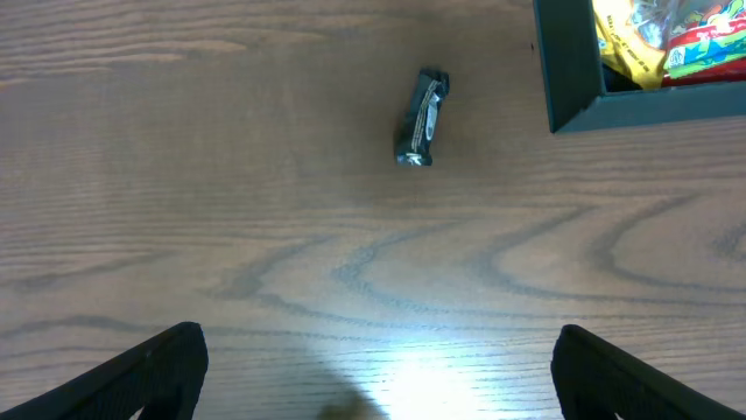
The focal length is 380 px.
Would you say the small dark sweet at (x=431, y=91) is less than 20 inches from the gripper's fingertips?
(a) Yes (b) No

a

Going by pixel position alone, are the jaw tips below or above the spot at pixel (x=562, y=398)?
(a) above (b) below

a

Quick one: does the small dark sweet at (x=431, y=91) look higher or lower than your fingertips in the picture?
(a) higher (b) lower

a

